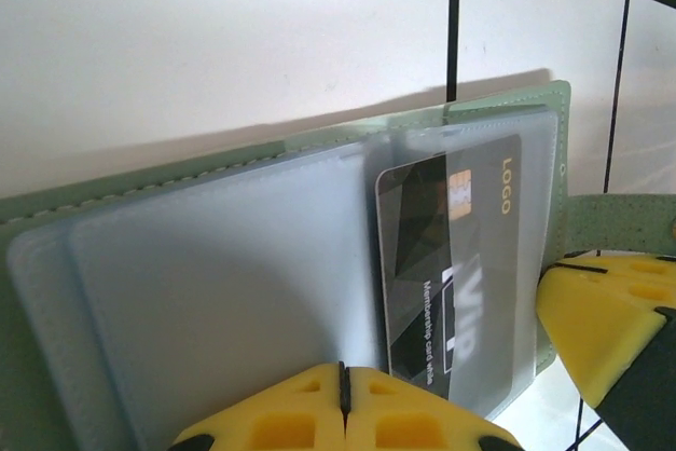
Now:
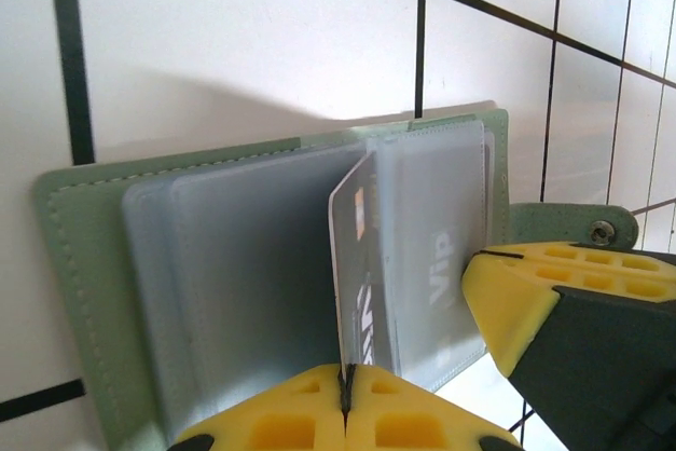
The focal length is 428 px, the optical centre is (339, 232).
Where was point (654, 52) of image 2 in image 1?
out of view
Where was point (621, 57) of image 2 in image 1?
out of view
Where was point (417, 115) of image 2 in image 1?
[451, 95]
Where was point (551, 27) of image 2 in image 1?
out of view
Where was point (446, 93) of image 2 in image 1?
[488, 61]
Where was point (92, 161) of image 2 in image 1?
out of view
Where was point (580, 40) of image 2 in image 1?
out of view
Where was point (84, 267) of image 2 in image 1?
out of view
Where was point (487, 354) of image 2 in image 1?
[536, 375]
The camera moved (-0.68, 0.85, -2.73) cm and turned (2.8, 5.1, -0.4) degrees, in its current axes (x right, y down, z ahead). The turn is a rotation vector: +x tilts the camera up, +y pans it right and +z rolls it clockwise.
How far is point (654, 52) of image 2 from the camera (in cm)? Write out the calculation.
Same point in image 1: out of view, so can't triangulate
Estimated depth: about 30.2 cm
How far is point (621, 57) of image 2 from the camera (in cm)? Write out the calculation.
Same point in image 1: out of view, so can't triangulate
Estimated depth: about 26.0 cm
